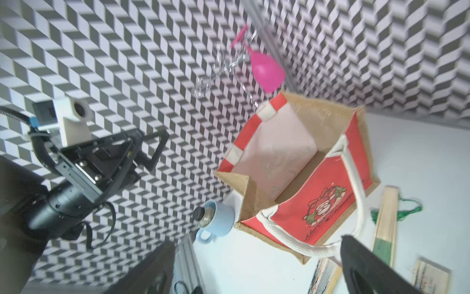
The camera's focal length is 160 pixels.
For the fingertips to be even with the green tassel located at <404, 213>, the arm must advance 172mm.
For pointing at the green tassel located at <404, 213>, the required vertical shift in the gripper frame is down.
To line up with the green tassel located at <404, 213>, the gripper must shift right.
